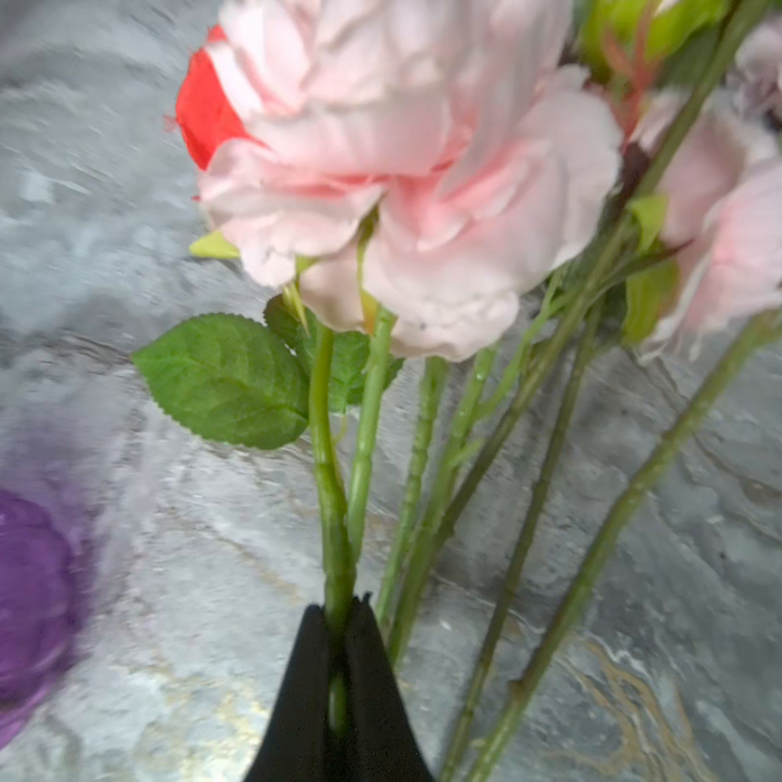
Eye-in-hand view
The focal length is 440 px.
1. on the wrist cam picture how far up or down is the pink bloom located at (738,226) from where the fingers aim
2.8 inches up
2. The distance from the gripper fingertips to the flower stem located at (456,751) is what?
around 3.8 inches
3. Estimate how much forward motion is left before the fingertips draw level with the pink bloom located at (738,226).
around 2.1 inches
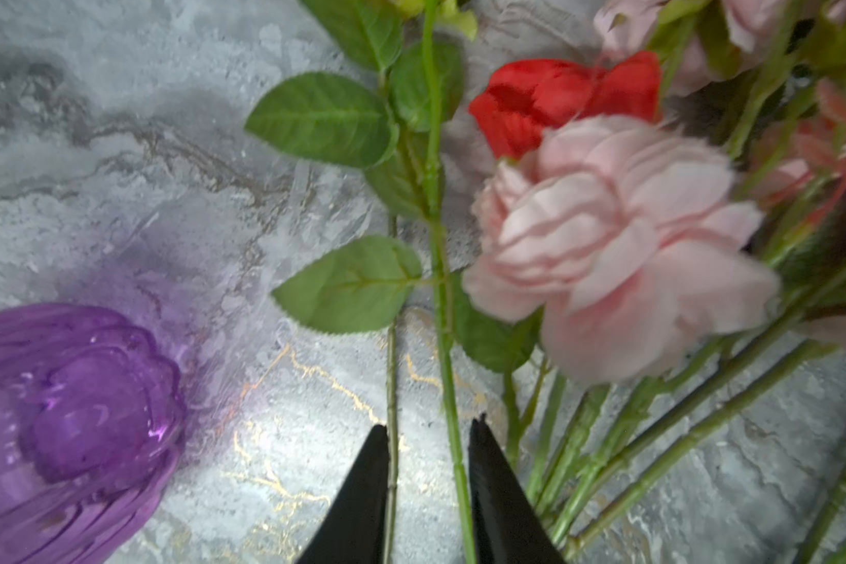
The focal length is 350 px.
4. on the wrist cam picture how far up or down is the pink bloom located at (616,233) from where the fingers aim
2.1 inches up
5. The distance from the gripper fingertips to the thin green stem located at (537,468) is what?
around 3.9 inches
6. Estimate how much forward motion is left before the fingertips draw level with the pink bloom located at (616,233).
around 0.6 inches
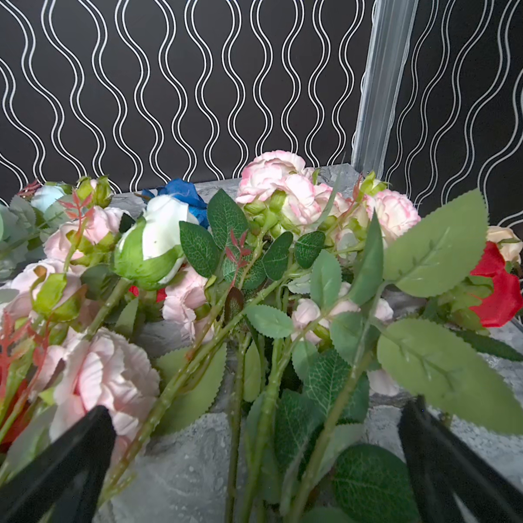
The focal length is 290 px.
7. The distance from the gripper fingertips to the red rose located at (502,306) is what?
around 8.5 inches
